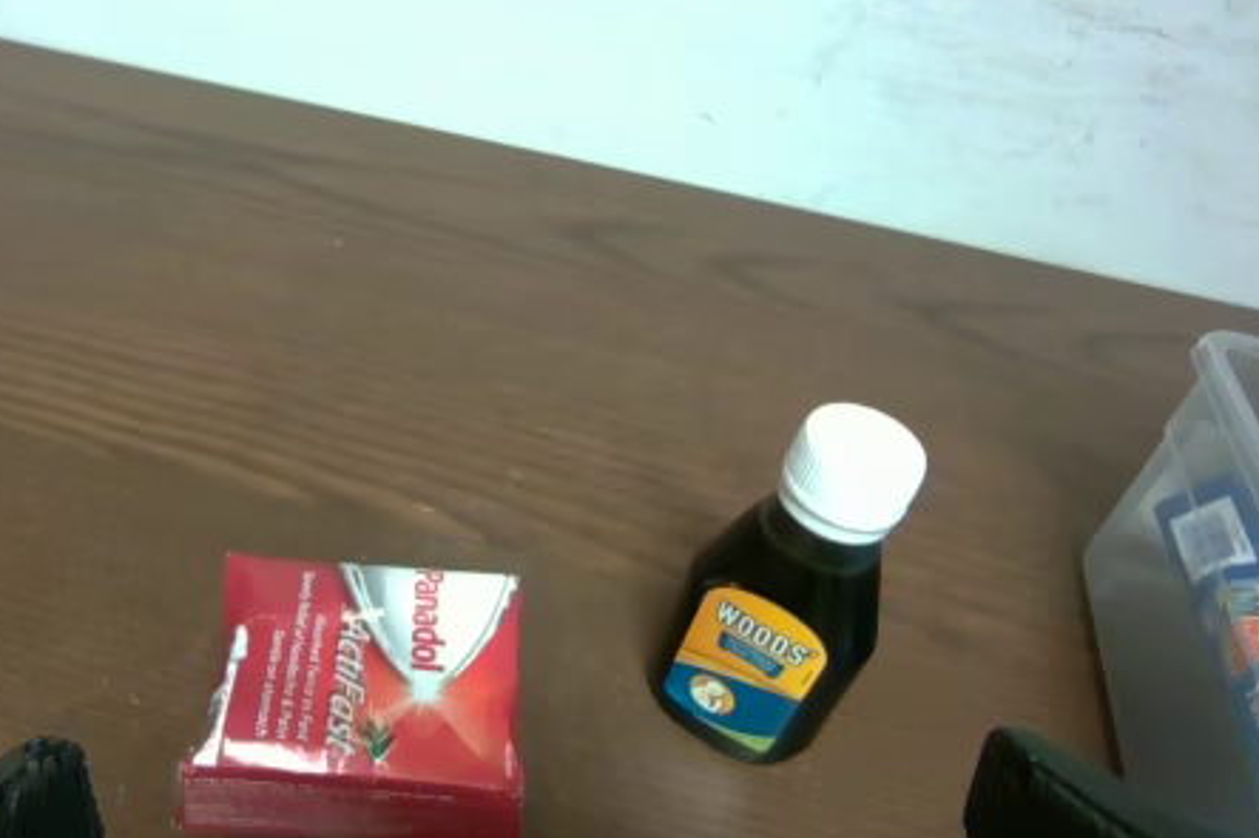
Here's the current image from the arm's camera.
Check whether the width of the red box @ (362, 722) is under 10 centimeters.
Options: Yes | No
Yes
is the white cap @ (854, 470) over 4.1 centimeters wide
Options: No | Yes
No
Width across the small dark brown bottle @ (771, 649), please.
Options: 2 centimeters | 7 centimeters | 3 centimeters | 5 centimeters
5 centimeters
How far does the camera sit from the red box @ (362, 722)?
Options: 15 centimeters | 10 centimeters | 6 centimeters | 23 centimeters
23 centimeters
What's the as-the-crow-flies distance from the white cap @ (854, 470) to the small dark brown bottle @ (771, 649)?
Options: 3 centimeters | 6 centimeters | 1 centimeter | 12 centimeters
6 centimeters
